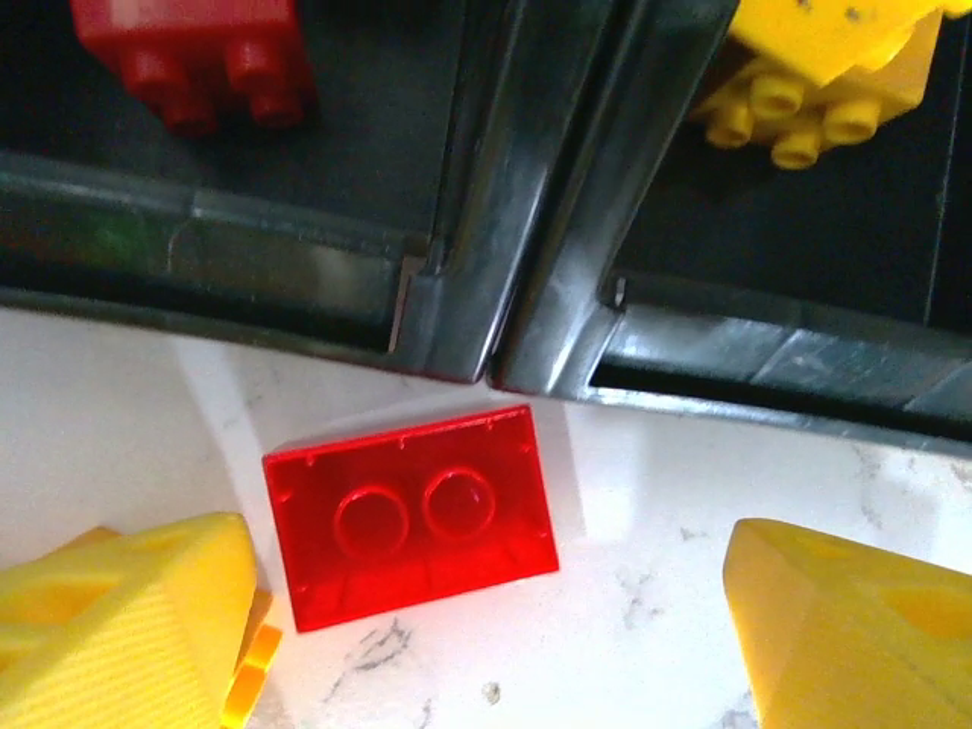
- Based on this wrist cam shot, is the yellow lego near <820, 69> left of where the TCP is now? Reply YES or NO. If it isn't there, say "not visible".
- NO
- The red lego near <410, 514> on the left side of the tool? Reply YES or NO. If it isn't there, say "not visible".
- YES
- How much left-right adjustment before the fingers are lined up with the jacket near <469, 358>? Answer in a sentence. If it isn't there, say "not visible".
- not visible
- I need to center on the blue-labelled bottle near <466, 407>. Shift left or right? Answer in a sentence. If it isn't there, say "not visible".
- not visible
